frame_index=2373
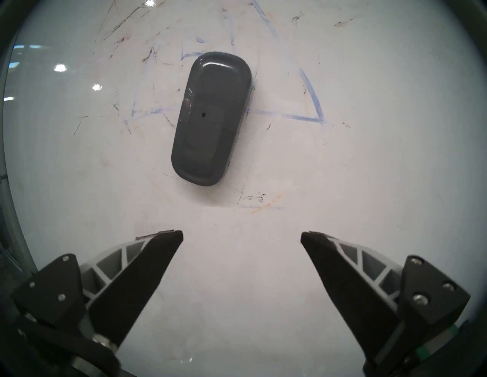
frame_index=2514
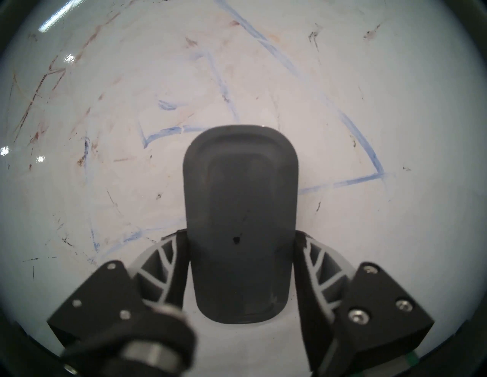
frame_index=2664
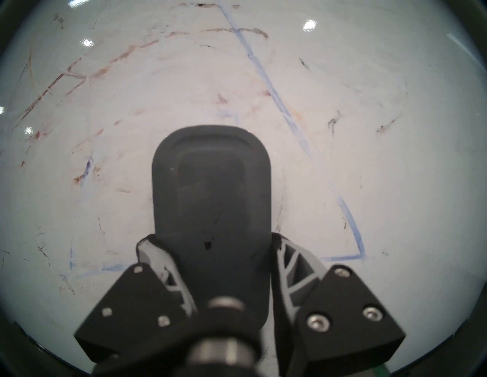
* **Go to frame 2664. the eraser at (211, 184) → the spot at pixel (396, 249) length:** 14.7 centimetres.
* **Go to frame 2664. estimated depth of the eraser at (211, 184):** 8.9 centimetres.
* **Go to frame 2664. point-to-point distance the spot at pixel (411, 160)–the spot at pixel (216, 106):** 14.1 centimetres.
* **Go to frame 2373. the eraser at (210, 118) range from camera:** 16.6 centimetres.
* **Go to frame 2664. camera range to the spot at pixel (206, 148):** 8.9 centimetres.
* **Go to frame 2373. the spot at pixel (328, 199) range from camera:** 18.9 centimetres.
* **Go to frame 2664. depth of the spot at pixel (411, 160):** 11.7 centimetres.
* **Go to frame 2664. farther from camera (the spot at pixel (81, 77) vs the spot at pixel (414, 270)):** The spot at pixel (414, 270).
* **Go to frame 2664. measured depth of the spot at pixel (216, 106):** 9.9 centimetres.
